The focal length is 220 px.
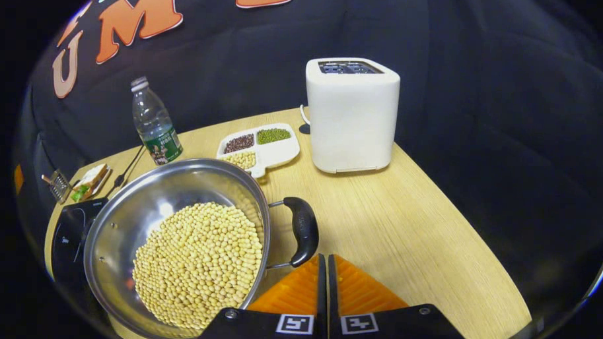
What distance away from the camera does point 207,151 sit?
0.418 metres

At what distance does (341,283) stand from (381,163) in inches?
8.63

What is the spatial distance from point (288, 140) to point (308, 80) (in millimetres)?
161

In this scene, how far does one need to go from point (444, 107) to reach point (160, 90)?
34.76 inches

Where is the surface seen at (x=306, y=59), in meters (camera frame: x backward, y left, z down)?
(-0.533, -0.007, -0.357)

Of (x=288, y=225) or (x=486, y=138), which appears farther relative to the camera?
(x=486, y=138)

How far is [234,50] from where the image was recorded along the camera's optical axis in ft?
1.563

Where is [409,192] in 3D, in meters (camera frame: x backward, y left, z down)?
(-0.254, -0.142, 0.035)

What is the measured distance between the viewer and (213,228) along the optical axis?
229 mm

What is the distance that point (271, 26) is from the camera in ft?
1.475

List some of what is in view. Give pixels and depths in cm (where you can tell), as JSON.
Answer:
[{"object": "white toaster", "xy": [351, 115], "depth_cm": 23.8}, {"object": "steel pot", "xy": [164, 187], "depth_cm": 25.8}, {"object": "black induction cooktop", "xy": [69, 233]}, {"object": "plastic bottle", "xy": [154, 121], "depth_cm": 25.7}]

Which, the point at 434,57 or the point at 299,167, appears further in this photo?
the point at 434,57

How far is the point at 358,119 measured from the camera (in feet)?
0.788

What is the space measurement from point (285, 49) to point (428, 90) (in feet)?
1.552

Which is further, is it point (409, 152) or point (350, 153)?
point (409, 152)

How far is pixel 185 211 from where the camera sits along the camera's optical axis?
25.8 centimetres

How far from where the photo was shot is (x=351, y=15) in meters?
0.448

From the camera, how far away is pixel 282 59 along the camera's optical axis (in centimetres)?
52.0
